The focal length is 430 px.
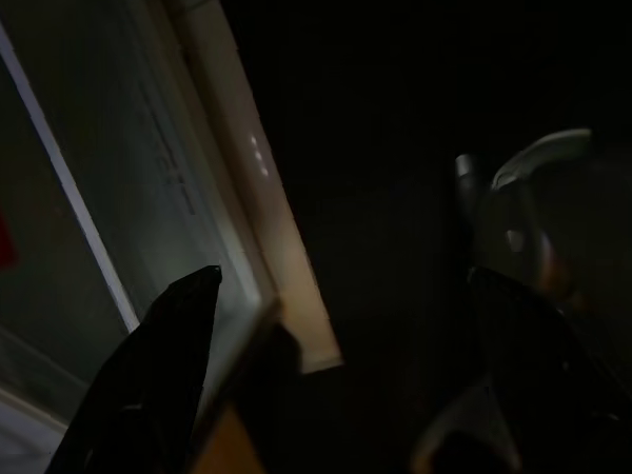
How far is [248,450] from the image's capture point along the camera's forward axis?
739 mm

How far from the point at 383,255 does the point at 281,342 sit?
214mm

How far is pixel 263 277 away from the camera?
58.8 centimetres

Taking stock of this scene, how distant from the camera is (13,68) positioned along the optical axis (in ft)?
1.017

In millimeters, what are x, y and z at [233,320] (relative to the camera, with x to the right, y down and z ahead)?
(-97, 99, 509)

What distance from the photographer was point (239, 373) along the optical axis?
17.75 inches

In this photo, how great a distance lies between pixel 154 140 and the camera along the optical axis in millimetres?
465

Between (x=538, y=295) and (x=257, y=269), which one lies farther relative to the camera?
(x=257, y=269)

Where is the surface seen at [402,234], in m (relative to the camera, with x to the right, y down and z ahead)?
(0.118, -0.004, 0.579)

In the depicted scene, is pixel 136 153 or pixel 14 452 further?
pixel 136 153

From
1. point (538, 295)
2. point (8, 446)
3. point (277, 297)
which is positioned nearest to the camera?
point (538, 295)

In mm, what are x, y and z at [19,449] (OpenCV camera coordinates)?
(-188, 134, 275)

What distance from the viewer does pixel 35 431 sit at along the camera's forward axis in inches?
10.90

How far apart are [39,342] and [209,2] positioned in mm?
433

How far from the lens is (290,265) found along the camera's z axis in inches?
24.59

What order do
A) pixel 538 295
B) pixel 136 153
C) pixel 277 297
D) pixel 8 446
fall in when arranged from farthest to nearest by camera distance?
1. pixel 277 297
2. pixel 136 153
3. pixel 8 446
4. pixel 538 295

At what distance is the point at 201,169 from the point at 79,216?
0.206m

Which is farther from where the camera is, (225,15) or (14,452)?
(225,15)

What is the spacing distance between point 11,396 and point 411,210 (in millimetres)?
456

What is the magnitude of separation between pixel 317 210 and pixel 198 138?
18.2 centimetres

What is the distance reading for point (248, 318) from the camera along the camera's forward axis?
516 millimetres

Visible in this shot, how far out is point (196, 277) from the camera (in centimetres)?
10.1

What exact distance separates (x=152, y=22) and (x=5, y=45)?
0.701 ft
